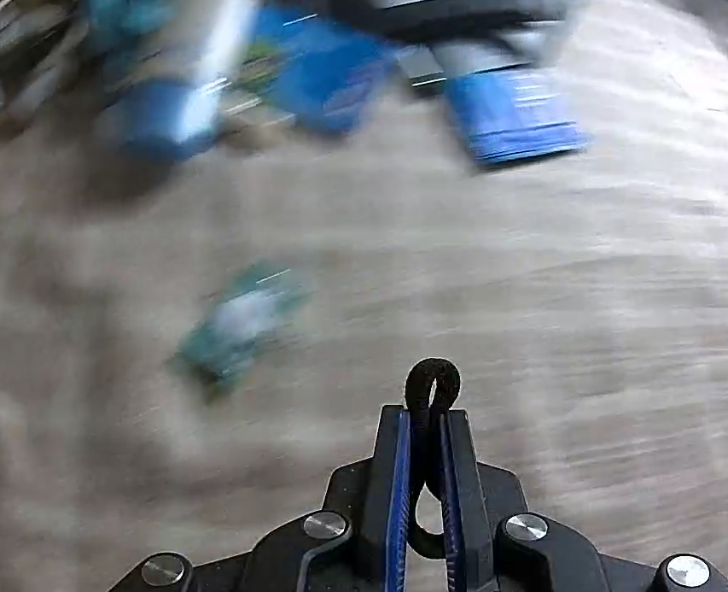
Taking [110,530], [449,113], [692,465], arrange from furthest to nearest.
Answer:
[449,113] > [692,465] > [110,530]

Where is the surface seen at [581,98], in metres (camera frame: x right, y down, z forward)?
(0.140, -0.129, 0.304)

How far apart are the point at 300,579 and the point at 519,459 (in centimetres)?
16.2

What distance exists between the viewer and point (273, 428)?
0.201 metres

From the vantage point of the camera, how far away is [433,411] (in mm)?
121

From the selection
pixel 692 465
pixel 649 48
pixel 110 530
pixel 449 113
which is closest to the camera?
pixel 110 530

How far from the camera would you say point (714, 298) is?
257 mm

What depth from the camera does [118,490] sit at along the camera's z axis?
0.600 ft

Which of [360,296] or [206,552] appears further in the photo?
[360,296]

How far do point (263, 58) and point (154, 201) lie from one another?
0.108 meters

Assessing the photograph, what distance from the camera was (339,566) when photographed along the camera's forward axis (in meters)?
0.074

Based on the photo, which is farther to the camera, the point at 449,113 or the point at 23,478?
the point at 449,113

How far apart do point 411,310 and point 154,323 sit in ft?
0.366

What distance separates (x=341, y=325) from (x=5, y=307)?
0.159 m

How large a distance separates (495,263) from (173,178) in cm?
16.0

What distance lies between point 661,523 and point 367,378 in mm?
155

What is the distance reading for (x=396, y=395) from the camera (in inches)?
8.38

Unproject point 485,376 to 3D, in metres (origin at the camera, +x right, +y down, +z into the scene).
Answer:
(0.052, 0.035, 0.221)

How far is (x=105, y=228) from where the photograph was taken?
0.732 ft

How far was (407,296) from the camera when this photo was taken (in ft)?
0.756

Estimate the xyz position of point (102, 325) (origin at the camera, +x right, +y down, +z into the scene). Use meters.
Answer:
(-0.113, 0.014, 0.206)

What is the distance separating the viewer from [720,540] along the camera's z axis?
0.655 ft

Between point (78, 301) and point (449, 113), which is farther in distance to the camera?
point (449, 113)
